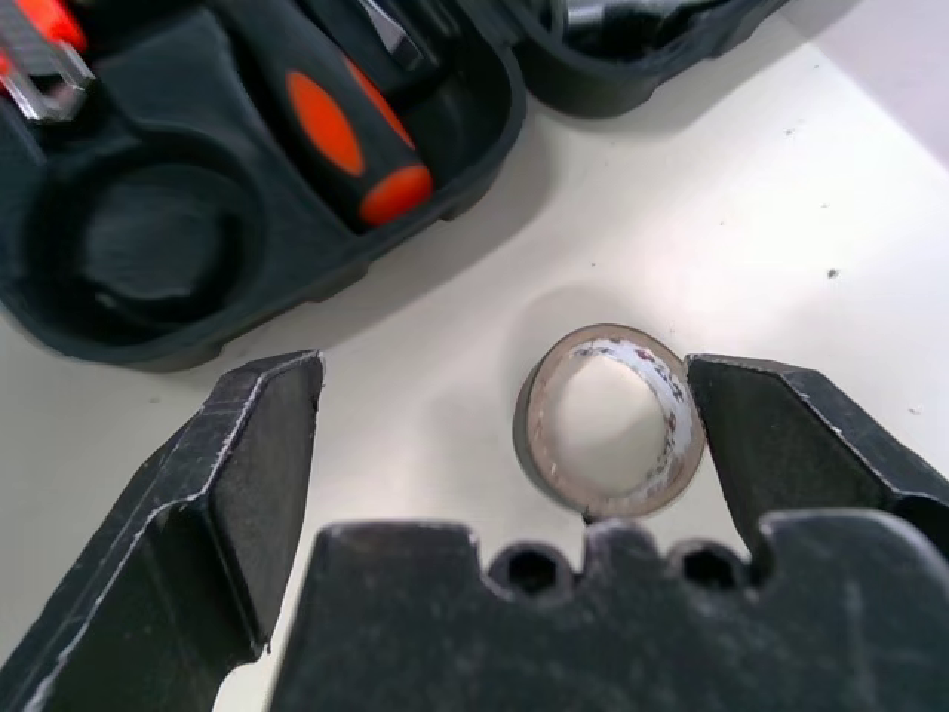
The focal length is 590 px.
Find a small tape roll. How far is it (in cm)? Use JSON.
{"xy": [633, 349], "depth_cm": 16.4}
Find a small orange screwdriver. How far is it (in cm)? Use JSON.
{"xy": [364, 162], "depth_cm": 15.2}
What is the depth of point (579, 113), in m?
0.18
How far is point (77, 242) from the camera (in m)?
0.14
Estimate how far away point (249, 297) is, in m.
0.14
